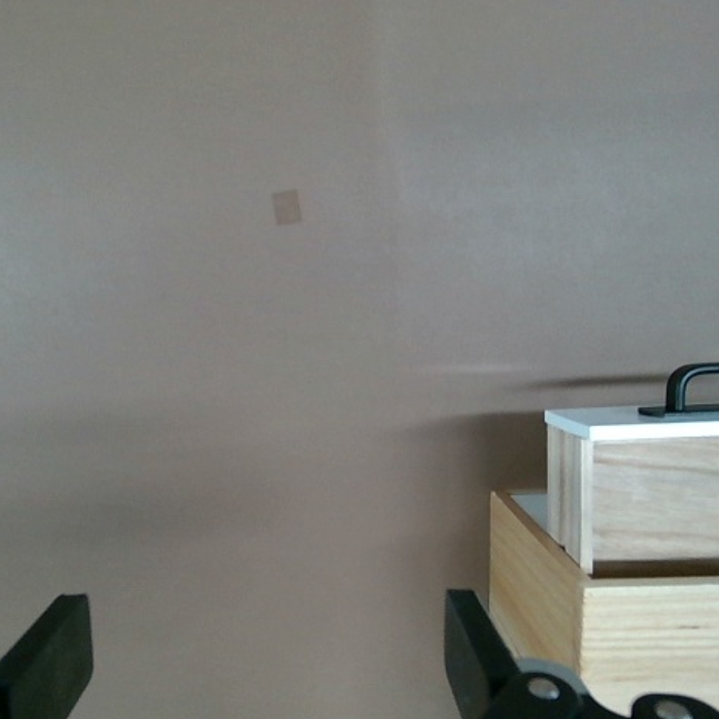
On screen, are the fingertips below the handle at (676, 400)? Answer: Yes.
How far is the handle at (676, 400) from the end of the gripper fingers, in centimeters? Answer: 44.1 centimeters.
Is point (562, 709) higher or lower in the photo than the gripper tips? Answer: Lower.
